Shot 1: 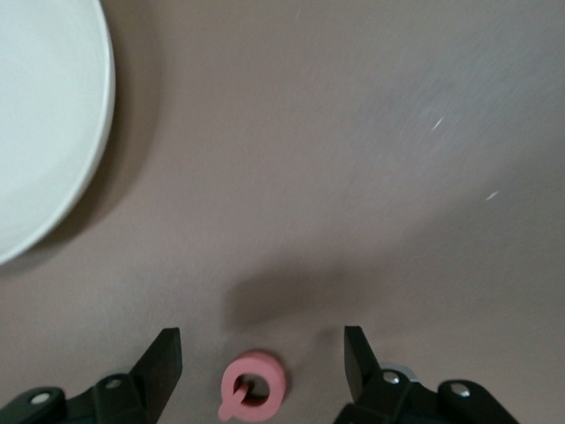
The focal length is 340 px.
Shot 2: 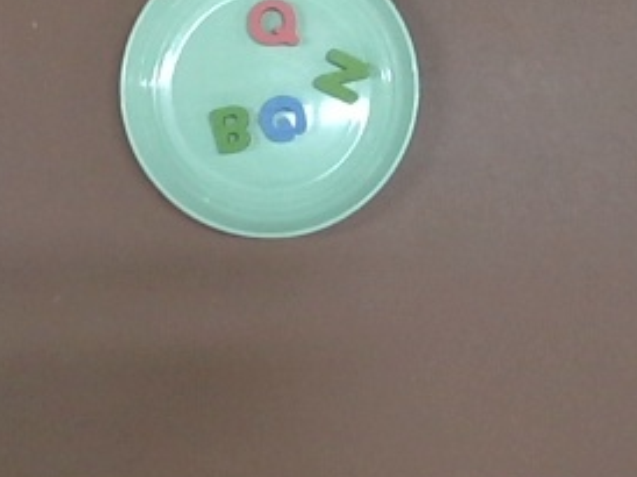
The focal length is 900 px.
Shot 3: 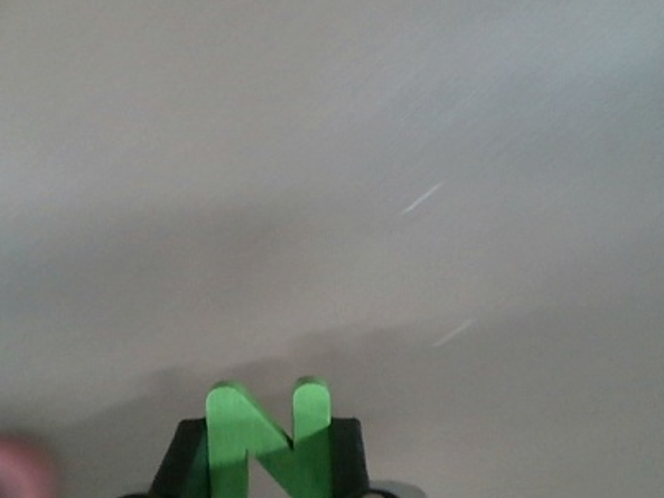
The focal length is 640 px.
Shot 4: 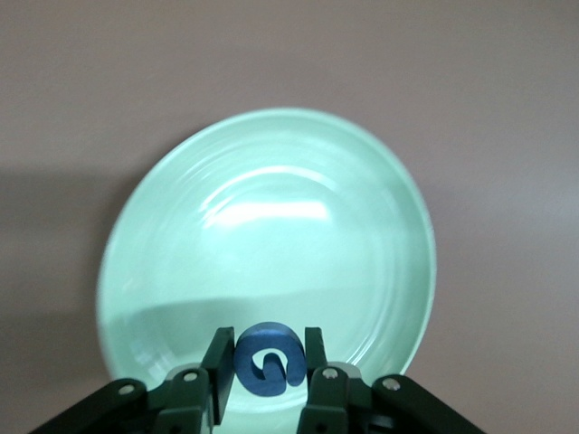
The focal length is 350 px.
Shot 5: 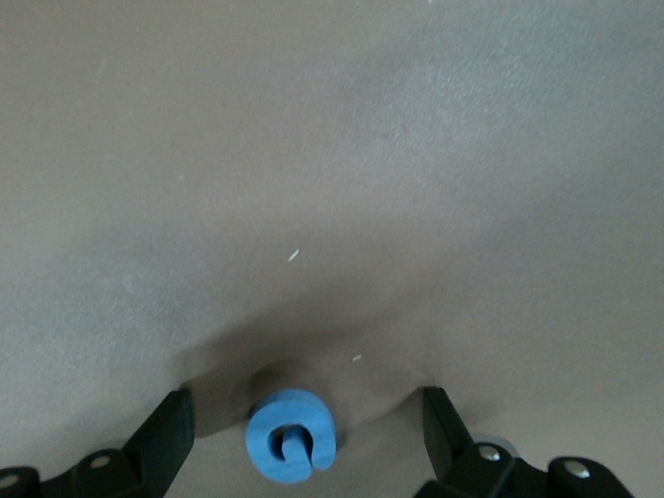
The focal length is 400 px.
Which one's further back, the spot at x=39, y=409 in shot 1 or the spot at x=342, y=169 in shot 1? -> spot at x=342, y=169 in shot 1
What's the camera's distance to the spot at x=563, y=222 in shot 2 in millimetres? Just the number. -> 616
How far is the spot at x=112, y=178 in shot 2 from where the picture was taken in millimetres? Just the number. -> 623
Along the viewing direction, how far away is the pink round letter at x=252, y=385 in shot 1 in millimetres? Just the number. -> 181
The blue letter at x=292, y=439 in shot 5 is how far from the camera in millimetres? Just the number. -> 139
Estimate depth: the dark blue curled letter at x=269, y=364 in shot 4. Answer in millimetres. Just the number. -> 139
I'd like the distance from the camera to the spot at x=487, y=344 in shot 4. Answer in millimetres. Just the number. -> 287
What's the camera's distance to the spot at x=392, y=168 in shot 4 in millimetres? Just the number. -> 216
